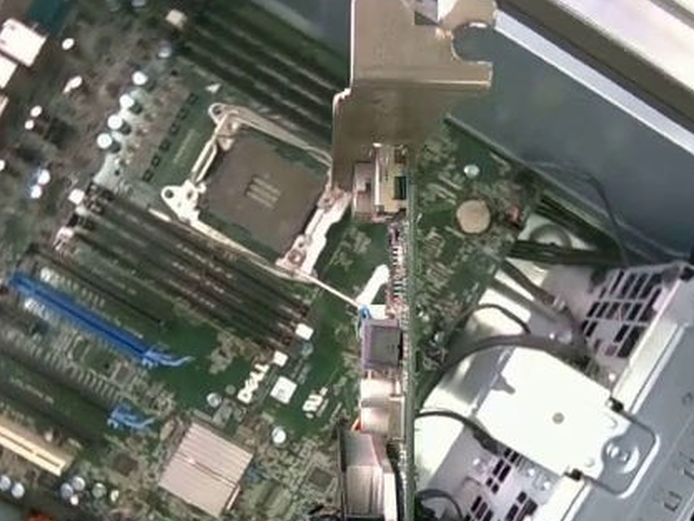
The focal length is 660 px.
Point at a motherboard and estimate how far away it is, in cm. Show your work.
Location: (128, 347)
Edges: (81, 510), (277, 20)
Size in the image = sqrt((277 - 81)^2 + (510 - 20)^2) = 528 px
Actual size ≈ 31.1 cm
Depth = focal length * actual size / size in the image = 660 * 31.1 / 528 = 38.9 cm
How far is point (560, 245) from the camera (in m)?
0.41
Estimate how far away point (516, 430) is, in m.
0.32
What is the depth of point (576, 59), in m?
0.24
